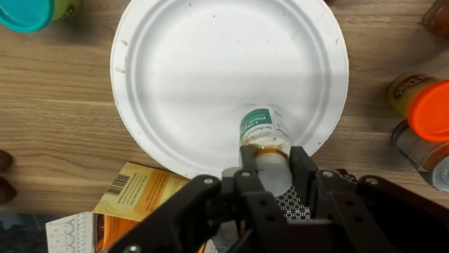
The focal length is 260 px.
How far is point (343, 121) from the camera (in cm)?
26.6
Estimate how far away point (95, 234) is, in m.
0.25
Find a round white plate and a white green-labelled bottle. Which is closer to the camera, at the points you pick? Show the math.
Round white plate: pixel (224, 56), depth ≈ 24.5 cm
White green-labelled bottle: pixel (265, 140), depth ≈ 17.6 cm
Comparison: 17.6 < 24.5
Closer to the camera: white green-labelled bottle
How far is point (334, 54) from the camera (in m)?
0.22
